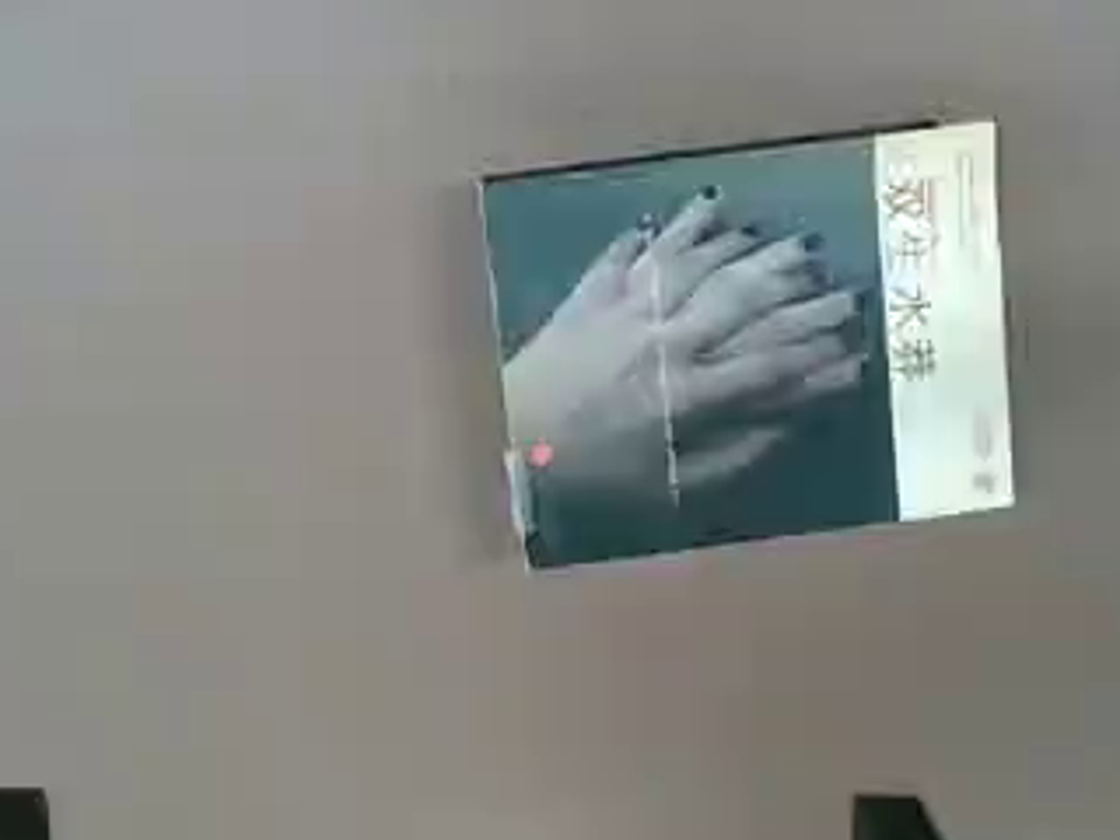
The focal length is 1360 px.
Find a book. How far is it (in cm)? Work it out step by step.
Position in the image: (754, 337)
Edges: (502, 371), (1003, 317)
Size in the image = sqrt((1003 - 502)**2 + (371 - 317)**2) = 504 px
Physical size ~ 21.0 cm
Depth = focal length * physical size / size in the image = 1360 * 21.0 / 504 = 56.7 cm
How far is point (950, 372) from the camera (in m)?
0.568
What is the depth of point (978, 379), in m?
0.569
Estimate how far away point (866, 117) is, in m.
0.564
